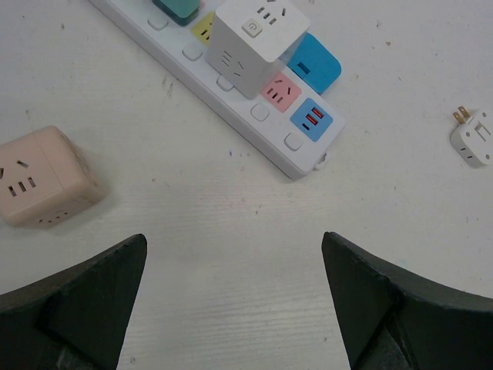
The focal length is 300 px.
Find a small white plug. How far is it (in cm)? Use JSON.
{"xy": [471, 139], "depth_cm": 35.2}
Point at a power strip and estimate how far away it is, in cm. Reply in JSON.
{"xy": [278, 132], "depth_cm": 28.0}
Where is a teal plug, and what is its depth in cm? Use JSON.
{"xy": [182, 17], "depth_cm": 26.7}
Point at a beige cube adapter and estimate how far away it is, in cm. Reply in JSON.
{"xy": [48, 184], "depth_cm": 20.4}
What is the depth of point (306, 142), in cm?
28.5
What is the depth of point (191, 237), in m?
0.275
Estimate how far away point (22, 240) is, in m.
0.244
